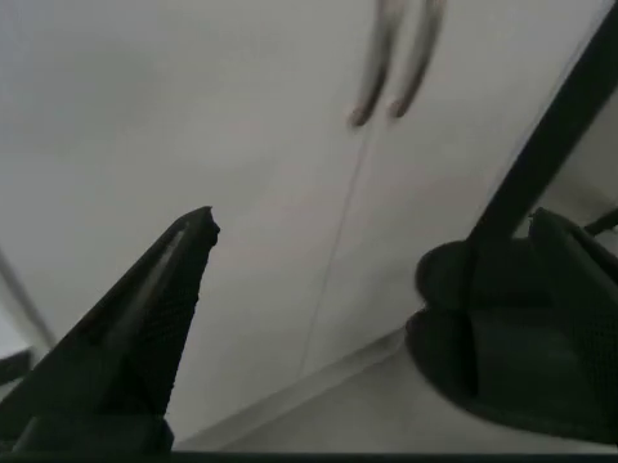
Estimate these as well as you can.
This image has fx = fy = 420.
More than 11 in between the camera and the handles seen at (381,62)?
Yes.

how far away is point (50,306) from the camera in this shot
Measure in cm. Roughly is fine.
29 cm.

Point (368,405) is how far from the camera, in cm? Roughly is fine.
89 cm.

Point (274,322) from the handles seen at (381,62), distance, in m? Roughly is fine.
0.29 m.

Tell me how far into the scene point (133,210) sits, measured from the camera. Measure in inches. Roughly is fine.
11 in.

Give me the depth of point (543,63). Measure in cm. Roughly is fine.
47 cm.

